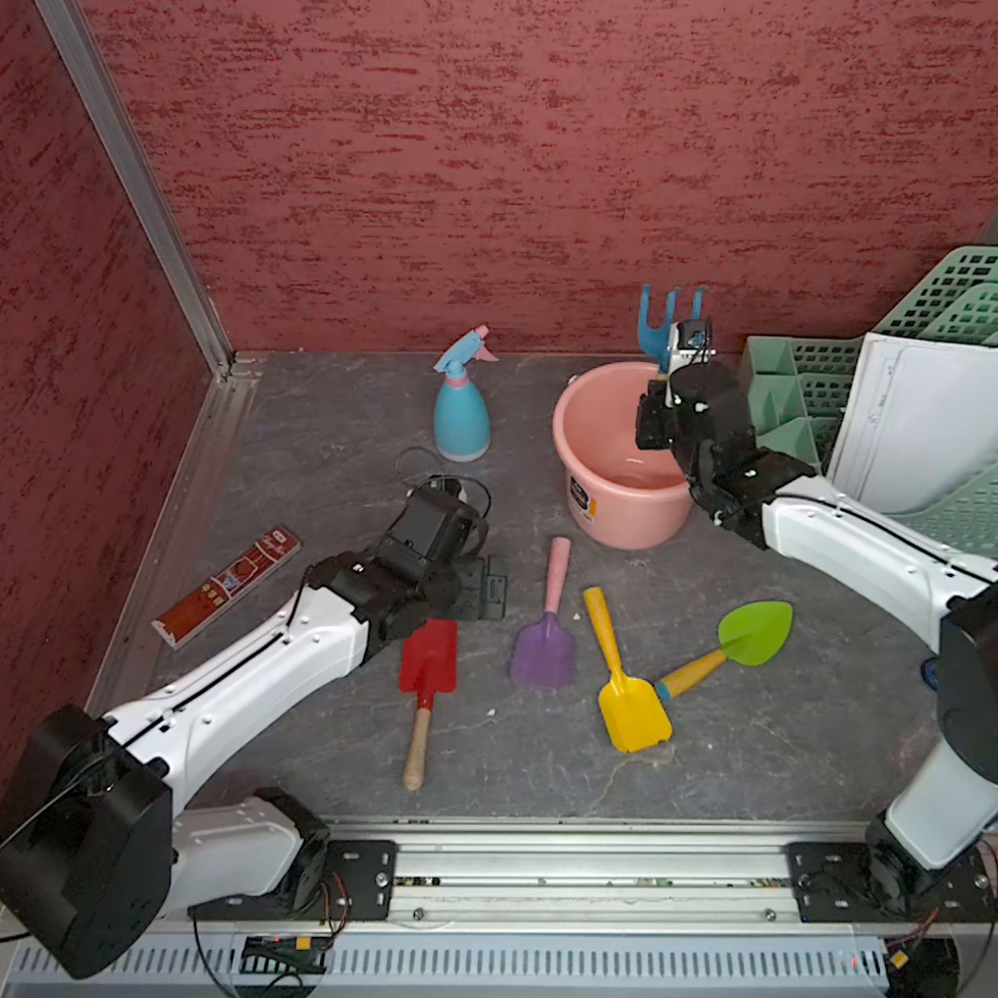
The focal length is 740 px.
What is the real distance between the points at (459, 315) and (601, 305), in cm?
23.3
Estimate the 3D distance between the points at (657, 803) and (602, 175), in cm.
77.9
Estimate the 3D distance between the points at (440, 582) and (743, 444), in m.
0.315
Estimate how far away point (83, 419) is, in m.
0.902
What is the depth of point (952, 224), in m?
1.072
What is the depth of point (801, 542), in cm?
60.5
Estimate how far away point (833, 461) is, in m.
0.956
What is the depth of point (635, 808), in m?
0.805
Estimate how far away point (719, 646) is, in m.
0.916
